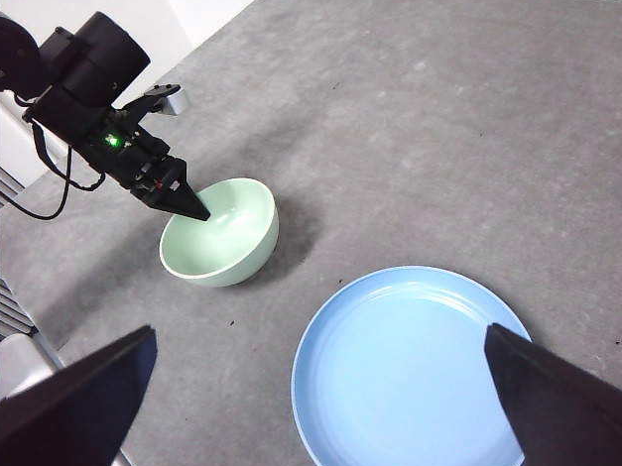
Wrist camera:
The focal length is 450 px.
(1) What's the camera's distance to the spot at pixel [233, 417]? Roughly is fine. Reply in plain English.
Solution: The camera sees the spot at pixel [233, 417] at a depth of 16 in.
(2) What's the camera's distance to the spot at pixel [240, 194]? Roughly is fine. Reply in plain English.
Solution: The camera sees the spot at pixel [240, 194] at a depth of 21 in.
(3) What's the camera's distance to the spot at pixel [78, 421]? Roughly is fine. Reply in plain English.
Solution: The camera sees the spot at pixel [78, 421] at a depth of 4 in.
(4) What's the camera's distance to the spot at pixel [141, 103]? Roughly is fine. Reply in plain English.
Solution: The camera sees the spot at pixel [141, 103] at a depth of 17 in.
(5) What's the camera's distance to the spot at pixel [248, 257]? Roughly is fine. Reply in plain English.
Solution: The camera sees the spot at pixel [248, 257] at a depth of 17 in.
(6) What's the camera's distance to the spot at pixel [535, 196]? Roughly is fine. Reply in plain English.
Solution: The camera sees the spot at pixel [535, 196] at a depth of 18 in.
